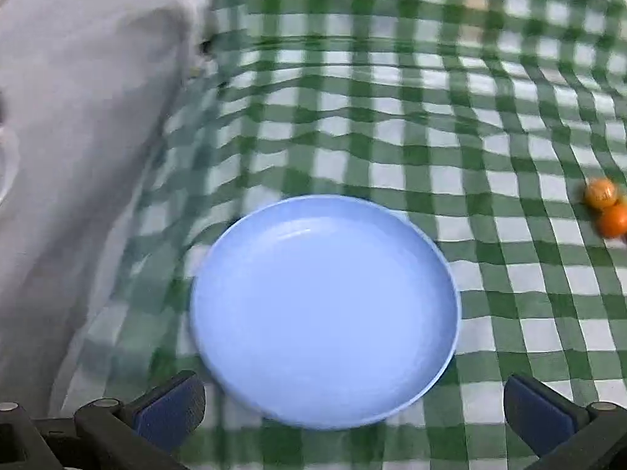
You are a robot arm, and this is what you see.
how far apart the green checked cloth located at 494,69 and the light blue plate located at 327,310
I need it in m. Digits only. 0.41
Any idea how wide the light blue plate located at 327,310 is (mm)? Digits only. 195
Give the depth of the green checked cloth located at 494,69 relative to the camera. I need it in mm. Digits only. 553
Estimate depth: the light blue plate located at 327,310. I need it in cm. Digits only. 34
